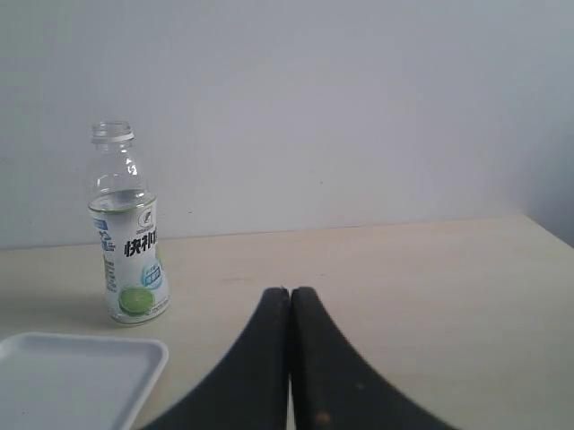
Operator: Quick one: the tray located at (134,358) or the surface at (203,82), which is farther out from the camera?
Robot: The surface at (203,82)
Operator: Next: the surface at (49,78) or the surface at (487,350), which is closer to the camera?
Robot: The surface at (487,350)
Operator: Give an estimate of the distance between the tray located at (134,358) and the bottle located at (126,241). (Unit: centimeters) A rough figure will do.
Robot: 12 centimeters
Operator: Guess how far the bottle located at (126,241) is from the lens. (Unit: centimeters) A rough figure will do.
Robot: 48 centimeters
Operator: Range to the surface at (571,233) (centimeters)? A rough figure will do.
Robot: 77 centimeters
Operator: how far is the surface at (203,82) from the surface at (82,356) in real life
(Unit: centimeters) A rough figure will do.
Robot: 38 centimeters
